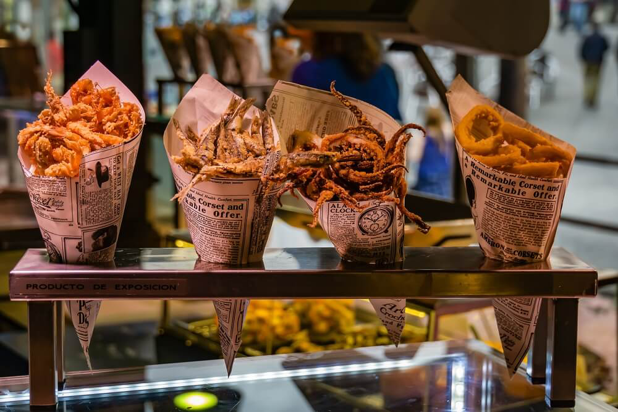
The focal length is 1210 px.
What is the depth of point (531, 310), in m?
1.112
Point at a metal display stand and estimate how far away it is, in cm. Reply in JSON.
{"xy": [307, 281], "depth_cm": 104.7}
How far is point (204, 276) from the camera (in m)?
1.037
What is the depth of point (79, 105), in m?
1.075
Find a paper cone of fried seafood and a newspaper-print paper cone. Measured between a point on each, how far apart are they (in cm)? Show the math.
Paper cone of fried seafood: at (82, 173), depth ~ 102.8 cm
Newspaper-print paper cone: at (86, 205), depth ~ 104.2 cm
Offset in the image plane ~ 2.7 cm
Depth offset = 104.2 - 102.8 = 1.4 cm
Distance = sqrt(offset in the image plane**2 + depth offset**2) = sqrt(2.7**2 + 1.4**2) = 3.0 cm
